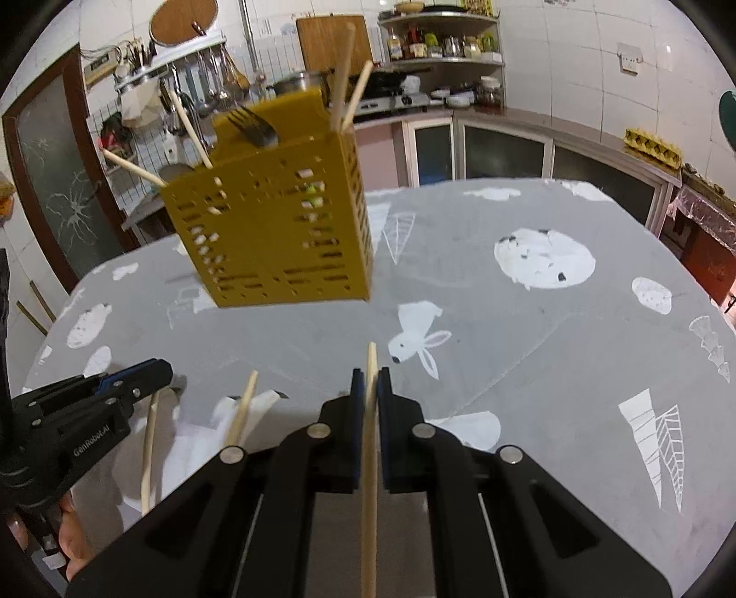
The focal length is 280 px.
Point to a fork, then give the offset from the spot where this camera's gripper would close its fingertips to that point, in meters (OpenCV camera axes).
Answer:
[254,125], offset (-0.101, -0.191, 0.069)

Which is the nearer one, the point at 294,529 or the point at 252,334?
the point at 294,529

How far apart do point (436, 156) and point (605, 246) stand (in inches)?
48.53

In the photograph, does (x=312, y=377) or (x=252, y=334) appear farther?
(x=252, y=334)

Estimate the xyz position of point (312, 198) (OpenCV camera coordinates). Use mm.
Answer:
(-37, -67, 173)

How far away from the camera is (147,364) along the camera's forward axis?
0.467 feet

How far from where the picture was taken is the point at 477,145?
116.9cm

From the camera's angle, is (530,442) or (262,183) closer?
(530,442)

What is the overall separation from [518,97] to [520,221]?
168.1 cm

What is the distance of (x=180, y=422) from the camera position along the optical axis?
16.0 cm

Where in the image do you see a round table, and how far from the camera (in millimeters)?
[528,331], 176 millimeters

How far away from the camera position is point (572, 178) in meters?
0.85

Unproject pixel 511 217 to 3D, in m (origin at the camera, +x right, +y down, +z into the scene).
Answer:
(0.161, -0.095, 0.282)

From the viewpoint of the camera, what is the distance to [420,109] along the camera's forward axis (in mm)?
1119

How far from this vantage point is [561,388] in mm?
140

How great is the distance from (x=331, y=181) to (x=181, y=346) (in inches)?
7.62

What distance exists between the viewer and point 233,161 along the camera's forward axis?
0.15 meters

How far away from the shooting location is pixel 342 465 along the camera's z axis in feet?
0.23

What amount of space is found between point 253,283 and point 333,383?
112mm
